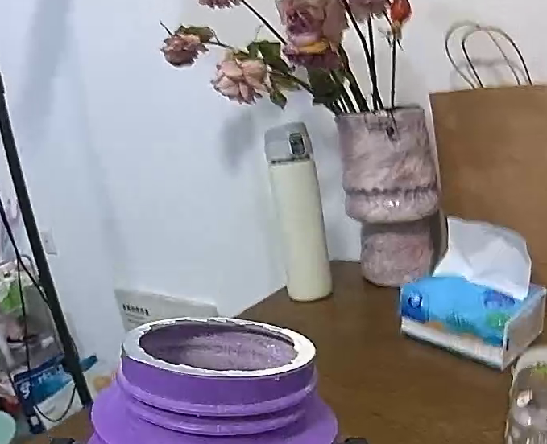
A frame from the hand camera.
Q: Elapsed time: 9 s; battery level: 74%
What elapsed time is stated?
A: 9 seconds
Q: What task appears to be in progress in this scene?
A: No particular task is evident, as the photo simply shows household items standing on a table.
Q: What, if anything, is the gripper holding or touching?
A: No gripper can be clearly seen holding or touching anything in this view.
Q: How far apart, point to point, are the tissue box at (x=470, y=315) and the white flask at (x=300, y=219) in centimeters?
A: 26.7
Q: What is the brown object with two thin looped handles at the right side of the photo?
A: It is a brown paper bag.
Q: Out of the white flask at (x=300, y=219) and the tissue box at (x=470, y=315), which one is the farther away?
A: white flask
